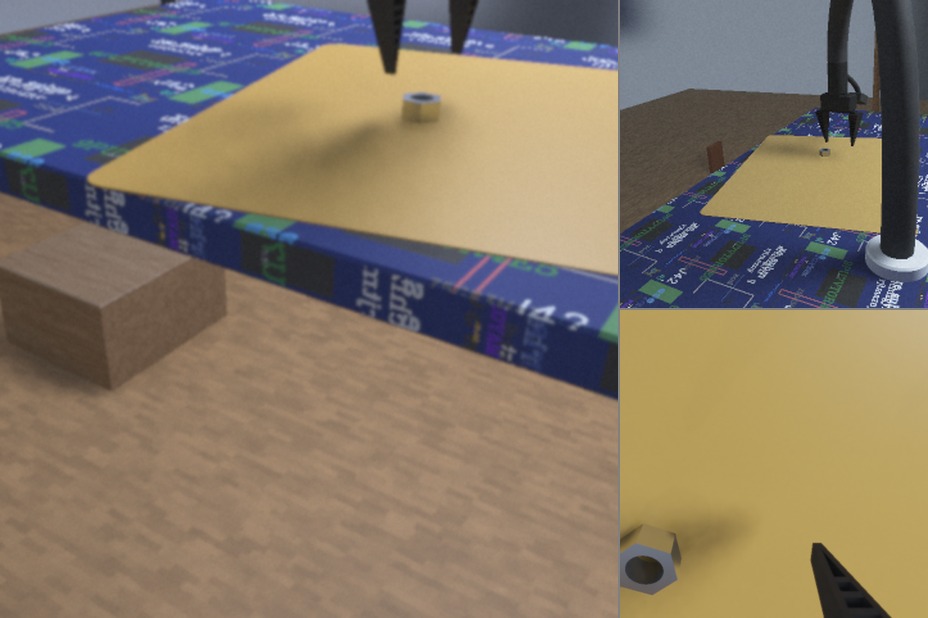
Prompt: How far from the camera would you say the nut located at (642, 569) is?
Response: Approximately 14 centimeters

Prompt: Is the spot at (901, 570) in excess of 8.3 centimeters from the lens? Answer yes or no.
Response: Yes

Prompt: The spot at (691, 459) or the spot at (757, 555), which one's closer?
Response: The spot at (691, 459)

